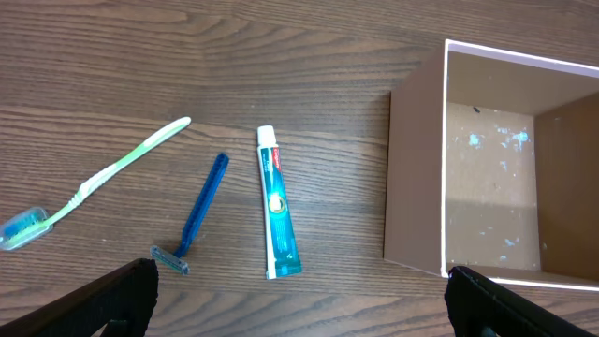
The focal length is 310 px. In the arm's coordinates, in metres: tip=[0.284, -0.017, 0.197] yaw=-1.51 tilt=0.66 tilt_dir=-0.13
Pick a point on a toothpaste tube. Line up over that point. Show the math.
Toothpaste tube: pixel (284, 263)
Where the gripper would land: (267, 244)
Gap right in the picture ≈ 0.016 m
Gap up in the picture ≈ -0.018 m
Picture right, in the arm's axes = (cos(yaw), sin(yaw)) = (cos(-1.51), sin(-1.51)) = (0.061, -0.998)
Picture up, in the arm's axes = (-sin(yaw), cos(yaw)) = (0.998, 0.061)
Move = gap right × picture right + gap up × picture up = 0.016 × (0.061, -0.998) + (-0.018) × (0.998, 0.061) = (-0.017, -0.017) m
New position = tip + move = (0.284, -0.017) + (-0.017, -0.017) = (0.267, -0.034) m
Distance to move = √((-0.017)² + (-0.017)²) = 0.024 m
Lined up before moving (within 0.02 m)? 0.024 ≥ 0.02, so no
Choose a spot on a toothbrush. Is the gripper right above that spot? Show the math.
Toothbrush: pixel (30, 225)
Where the gripper would land: (267, 244)
Gap right in the picture ≈ -0.204 m
Gap up in the picture ≈ 0.013 m
Picture right, in the arm's axes = (cos(yaw), sin(yaw)) = (cos(-1.51), sin(-1.51)) = (0.061, -0.998)
Picture up, in the arm's axes = (-sin(yaw), cos(yaw)) = (0.998, 0.061)
Move = gap right × picture right + gap up × picture up = -0.204 × (0.061, -0.998) + 0.013 × (0.998, 0.061) = (0.001, 0.204) m
New position = tip + move = (0.284, -0.017) + (0.001, 0.204) = (0.285, 0.187) m
Distance to move = √(0.001² + 0.204²) = 0.204 m
Lined up (within 0.02 m)? 0.204 ≥ 0.02, so no
